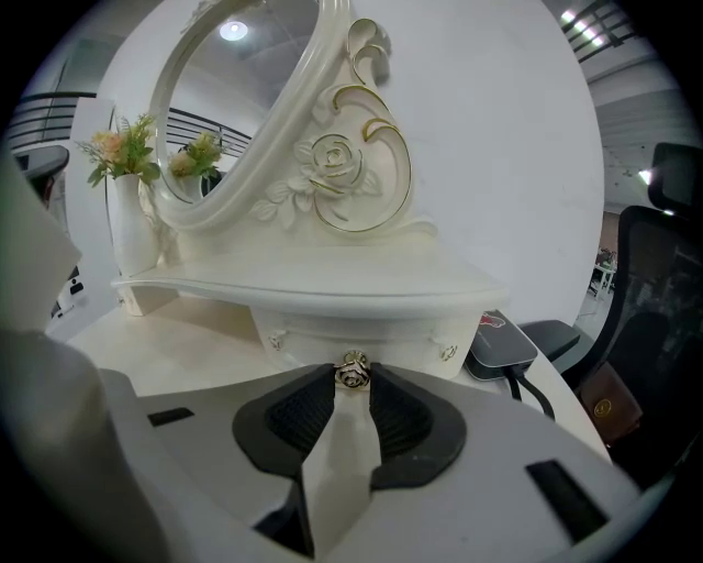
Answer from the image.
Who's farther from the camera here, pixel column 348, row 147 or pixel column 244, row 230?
Pixel column 244, row 230
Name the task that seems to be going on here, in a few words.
Opening or closing a drawer
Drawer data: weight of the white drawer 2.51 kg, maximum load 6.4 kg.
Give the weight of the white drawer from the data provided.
2.51 kg
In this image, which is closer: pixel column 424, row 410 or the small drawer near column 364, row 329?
Pixel column 424, row 410
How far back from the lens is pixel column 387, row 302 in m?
Approx. 0.074 meters
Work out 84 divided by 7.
12
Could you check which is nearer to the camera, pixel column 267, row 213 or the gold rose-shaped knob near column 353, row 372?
The gold rose-shaped knob near column 353, row 372
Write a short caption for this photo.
Gripper at an ornate white dressing table
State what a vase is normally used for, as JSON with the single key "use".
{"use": "holding flowers"}
